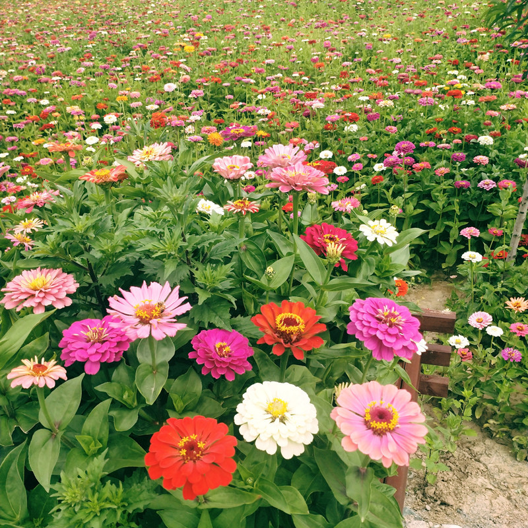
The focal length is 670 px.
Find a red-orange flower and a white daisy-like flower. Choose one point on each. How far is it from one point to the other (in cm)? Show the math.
Red-orange flower: pixel (192, 455), depth ≈ 58.5 cm
White daisy-like flower: pixel (277, 418), depth ≈ 60.1 cm
Difference across the image ≈ 8.1 cm
Depth difference = 60.1 - 58.5 = 1.6 cm
Total distance = √(difference across the image² + depth difference²) = √(8.1² + 1.6²) = 8.3 cm
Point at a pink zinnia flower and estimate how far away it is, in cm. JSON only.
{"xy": [379, 422], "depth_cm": 57.7}
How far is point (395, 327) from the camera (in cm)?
67.6
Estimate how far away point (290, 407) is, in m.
0.61
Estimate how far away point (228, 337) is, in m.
0.72
